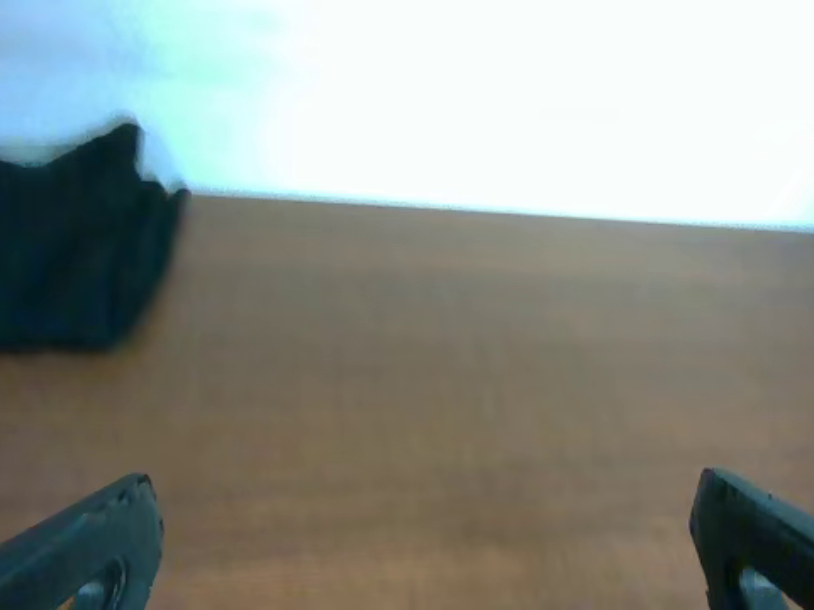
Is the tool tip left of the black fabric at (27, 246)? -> no
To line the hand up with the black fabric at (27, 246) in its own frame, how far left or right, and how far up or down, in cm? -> Go 28.6 cm left and 6.0 cm down.
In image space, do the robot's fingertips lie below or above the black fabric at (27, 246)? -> In the camera image, the robot's fingertips are below the black fabric at (27, 246).
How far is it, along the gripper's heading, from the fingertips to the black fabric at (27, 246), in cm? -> Roughly 29.3 cm ahead of the tips.
